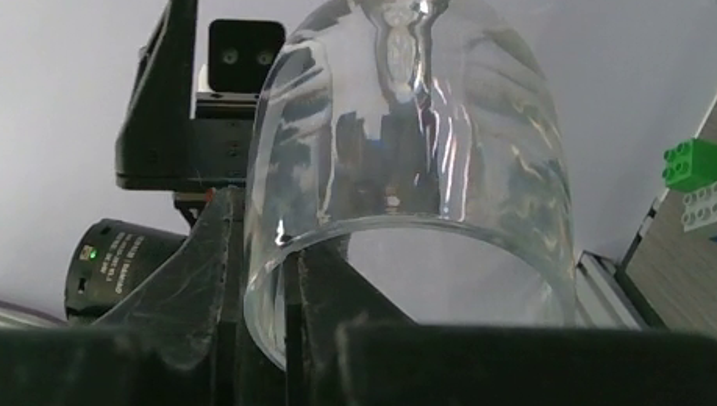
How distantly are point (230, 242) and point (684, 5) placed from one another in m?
0.67

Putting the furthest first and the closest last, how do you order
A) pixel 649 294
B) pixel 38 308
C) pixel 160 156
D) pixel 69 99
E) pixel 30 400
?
pixel 38 308, pixel 69 99, pixel 649 294, pixel 160 156, pixel 30 400

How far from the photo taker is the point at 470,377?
0.113 ft

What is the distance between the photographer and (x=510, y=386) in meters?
0.03

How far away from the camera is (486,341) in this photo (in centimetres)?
3.6

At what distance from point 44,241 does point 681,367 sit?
81.4cm

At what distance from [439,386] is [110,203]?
2.488ft

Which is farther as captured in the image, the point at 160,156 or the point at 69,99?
the point at 69,99

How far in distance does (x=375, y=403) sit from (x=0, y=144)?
2.568 feet

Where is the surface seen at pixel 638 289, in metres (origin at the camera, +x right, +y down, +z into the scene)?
(0.256, 0.078, 0.665)

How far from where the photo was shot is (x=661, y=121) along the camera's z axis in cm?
70.9

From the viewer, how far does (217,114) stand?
304 mm

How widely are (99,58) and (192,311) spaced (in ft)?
2.15

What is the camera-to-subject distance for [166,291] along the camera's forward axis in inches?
3.58

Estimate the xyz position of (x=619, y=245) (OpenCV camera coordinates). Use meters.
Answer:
(0.277, 0.044, 0.766)

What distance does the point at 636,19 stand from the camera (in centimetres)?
66.8

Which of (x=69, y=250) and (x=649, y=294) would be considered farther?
(x=69, y=250)

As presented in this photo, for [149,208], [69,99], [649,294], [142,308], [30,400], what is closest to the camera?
[30,400]

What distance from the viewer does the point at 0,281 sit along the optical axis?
2.545 ft

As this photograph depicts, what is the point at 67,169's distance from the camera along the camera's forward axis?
716 millimetres

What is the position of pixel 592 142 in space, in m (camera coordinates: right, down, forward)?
(0.237, -0.063, 0.718)

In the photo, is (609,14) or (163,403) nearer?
(163,403)

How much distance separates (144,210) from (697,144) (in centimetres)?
53.6
